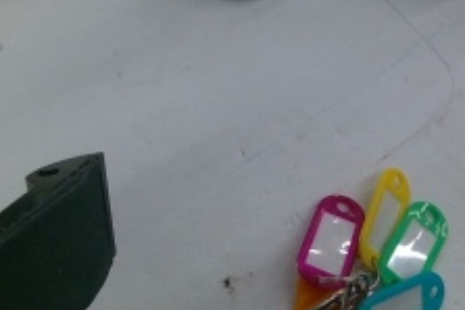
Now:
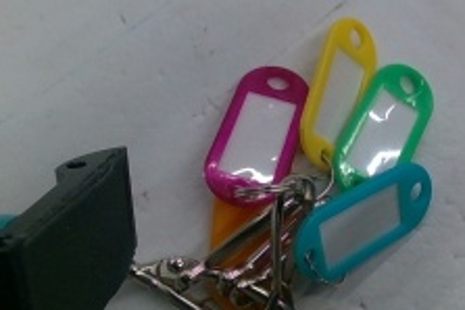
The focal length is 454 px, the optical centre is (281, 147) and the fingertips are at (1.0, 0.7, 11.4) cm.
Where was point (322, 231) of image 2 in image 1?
out of view
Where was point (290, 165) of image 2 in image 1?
[352, 264]
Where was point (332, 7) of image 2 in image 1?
[381, 157]
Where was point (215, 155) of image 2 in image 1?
[304, 252]
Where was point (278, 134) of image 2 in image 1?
[343, 242]
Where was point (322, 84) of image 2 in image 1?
[375, 211]
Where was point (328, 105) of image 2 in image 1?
[377, 225]
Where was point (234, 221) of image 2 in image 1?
[312, 299]
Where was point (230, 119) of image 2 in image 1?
[313, 229]
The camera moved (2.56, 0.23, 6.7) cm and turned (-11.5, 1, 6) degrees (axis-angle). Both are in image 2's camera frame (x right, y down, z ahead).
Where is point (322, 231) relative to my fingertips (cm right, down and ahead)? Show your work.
Same point in image 1: out of view, so can't triangulate
Depth by eye ≈ 11.3 cm
Right of the camera = (x − centre x) × depth ÷ focal length = (322 − 281) × 11.3 ÷ 454 = 1.0 cm
Down from the camera = (y − centre y) × depth ÷ focal length = (231 − 147) × 11.3 ÷ 454 = 2.1 cm
From the fingertips = (right, down, depth) − fingertips = (1.0, 2.1, 11.3) − (1.0, 0.7, 11.4) = (0.0, 1.4, -0.1) cm
Between the fingers? maybe
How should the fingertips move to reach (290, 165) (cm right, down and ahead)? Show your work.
Same point in image 1: (352, 264)
Lens distortion: small
Corrected for the turn = (352, 264) rotated by (11.5, -1, -6) degrees = (349, 163)
Shift in x = 349 − 290 = 59 px
Pixels from centre = 349 − 281 = 68 px
Depth = (focal length × move right − pixels from centre × move ahead) ÷ shift = (454 × 2.56 − 68 × 6.7) ÷ 59 = (1162.24 − 455.6) ÷ 59 = 706.64 ÷ 59 = 12.0 cm
Right of the camera = (x − centre x) × depth ÷ focal length = (290 − 281) × 12.0 ÷ 454 = 0.2 cm
Down from the camera = (y − centre y) × depth ÷ focal length = (165 − 147) × 12.0 ÷ 454 = 0.5 cm
From the fingertips = (right, down, depth) − fingertips = (0.2, 0.5, 12.0) − (1.0, 0.7, 11.4) = (-0.8, -0.2, 0.6) cm
Between the fingers? maybe
